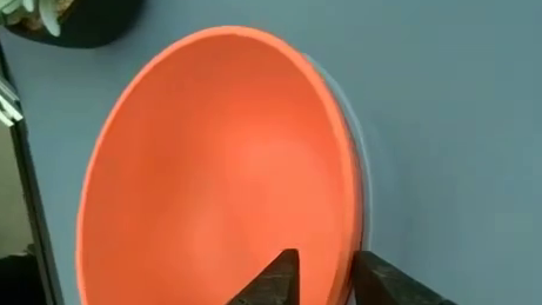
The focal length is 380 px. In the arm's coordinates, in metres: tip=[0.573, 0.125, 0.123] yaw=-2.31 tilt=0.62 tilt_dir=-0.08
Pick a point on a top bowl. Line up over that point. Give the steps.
Top bowl: pixel (223, 183)
Spot straight below the gripper: (389, 256)
Error right in the picture ≈ -0.053 m
Error up in the picture ≈ 0.031 m
Picture right, in the arm's axes = (cos(yaw), sin(yaw)) = (cos(-2.31), sin(-2.31)) = (-0.674, -0.739)
Picture up, in the arm's axes = (-sin(yaw), cos(yaw)) = (0.739, -0.674)
Move = error right × picture right + error up × picture up = -0.053 × (-0.674, -0.739) + 0.031 × (0.739, -0.674) = (0.059, 0.018) m
New position = tip + move = (0.573, 0.125) + (0.059, 0.018) = (0.632, 0.143) m
Length of the move = √(0.059² + 0.018²) = 0.062 m
Already lined up (within 0.02 m)? 0.062 ≥ 0.02, so no
